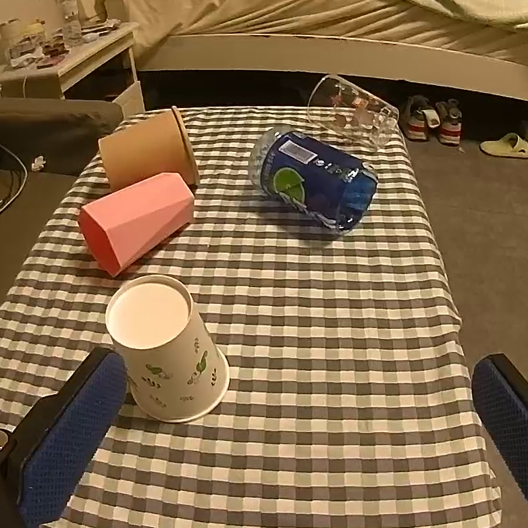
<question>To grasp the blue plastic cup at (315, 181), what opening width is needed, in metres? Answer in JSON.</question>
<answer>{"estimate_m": 0.068}</answer>
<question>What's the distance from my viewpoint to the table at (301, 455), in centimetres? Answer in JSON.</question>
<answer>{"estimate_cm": 23.5}</answer>
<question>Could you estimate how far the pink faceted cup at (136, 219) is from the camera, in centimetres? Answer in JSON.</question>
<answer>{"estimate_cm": 32.5}</answer>
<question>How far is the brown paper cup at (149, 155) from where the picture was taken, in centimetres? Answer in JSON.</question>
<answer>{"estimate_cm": 37.7}</answer>
